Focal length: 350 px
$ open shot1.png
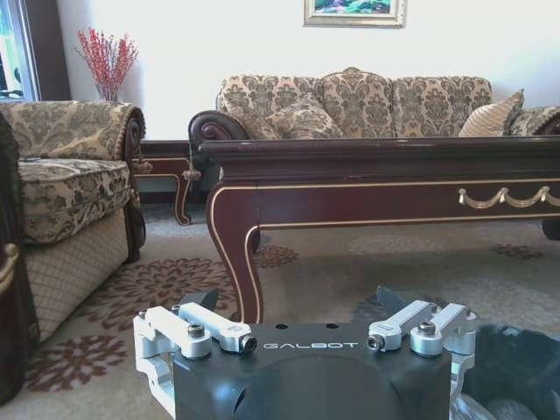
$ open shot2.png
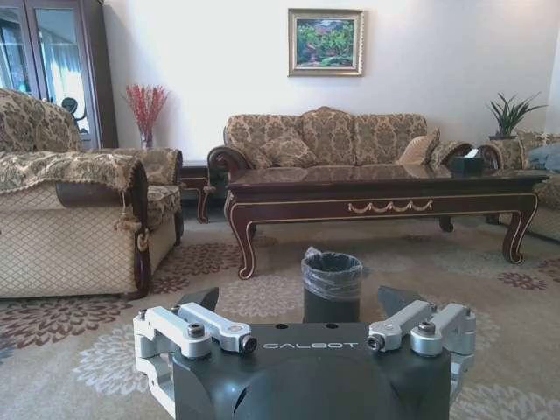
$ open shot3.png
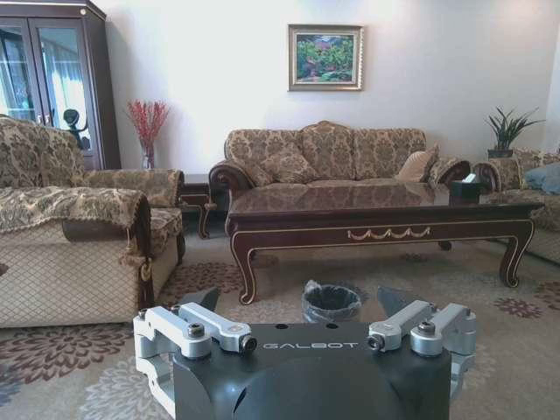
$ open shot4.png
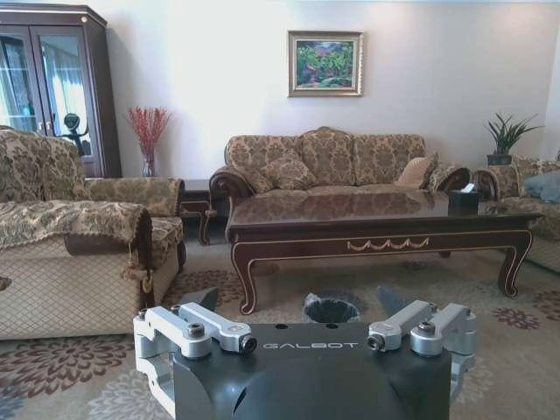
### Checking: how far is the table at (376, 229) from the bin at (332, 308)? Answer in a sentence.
The distance from the table at (376, 229) to the bin at (332, 308) is 0.57 m.

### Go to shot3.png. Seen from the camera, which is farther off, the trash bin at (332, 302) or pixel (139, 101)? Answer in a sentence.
Depth comparison of the trash bin at (332, 302) and pixel (139, 101): the farther is pixel (139, 101).

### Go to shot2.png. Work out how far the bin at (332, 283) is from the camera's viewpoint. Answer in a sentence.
From where the picture was taken, the bin at (332, 283) is about 1.21 m away.

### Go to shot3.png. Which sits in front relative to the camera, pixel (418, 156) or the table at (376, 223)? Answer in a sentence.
Of pixel (418, 156) and the table at (376, 223), the shallower in depth is the table at (376, 223).

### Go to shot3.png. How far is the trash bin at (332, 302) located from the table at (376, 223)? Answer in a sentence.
Measured in 3D, the distance from the trash bin at (332, 302) to the table at (376, 223) is 0.58 m.

